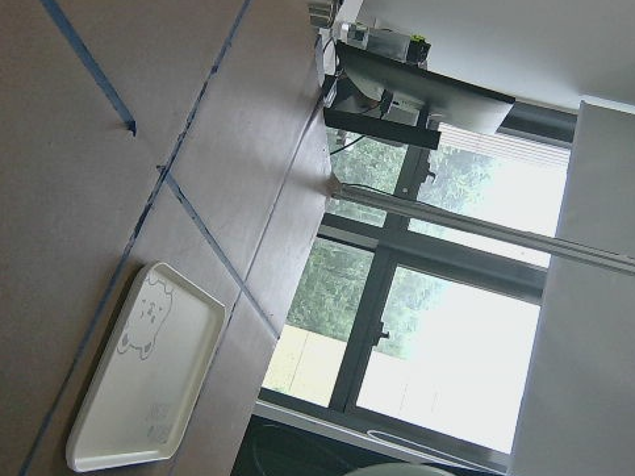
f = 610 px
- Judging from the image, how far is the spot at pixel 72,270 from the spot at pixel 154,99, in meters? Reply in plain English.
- The vector from the spot at pixel 72,270 to the spot at pixel 154,99 has a length of 0.174 m.
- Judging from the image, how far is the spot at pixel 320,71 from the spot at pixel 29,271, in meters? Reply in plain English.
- The vector from the spot at pixel 320,71 to the spot at pixel 29,271 has a length of 0.769 m.
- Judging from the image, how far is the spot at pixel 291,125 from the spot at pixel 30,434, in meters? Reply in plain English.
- The vector from the spot at pixel 291,125 to the spot at pixel 30,434 has a length of 0.640 m.
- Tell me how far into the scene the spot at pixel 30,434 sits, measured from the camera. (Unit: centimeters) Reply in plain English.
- The spot at pixel 30,434 appears at a camera distance of 53.6 cm.
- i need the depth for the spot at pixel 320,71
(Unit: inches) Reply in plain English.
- The distance from the camera to the spot at pixel 320,71 is 44.5 in.
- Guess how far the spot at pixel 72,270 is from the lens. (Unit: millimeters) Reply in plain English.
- The range from the camera to the spot at pixel 72,270 is 529 mm.
